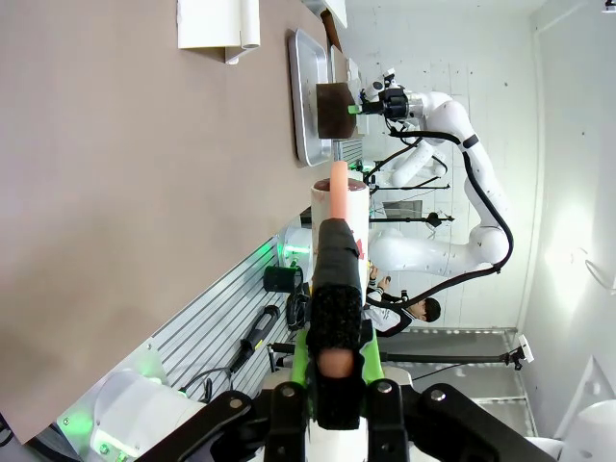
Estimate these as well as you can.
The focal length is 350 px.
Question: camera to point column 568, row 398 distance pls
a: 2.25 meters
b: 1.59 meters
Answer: a

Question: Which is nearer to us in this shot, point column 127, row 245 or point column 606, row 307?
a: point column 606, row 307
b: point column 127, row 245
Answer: b

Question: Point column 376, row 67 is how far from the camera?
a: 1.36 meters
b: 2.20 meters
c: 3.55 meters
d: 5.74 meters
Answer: c

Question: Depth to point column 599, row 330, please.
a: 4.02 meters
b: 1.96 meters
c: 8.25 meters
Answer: b

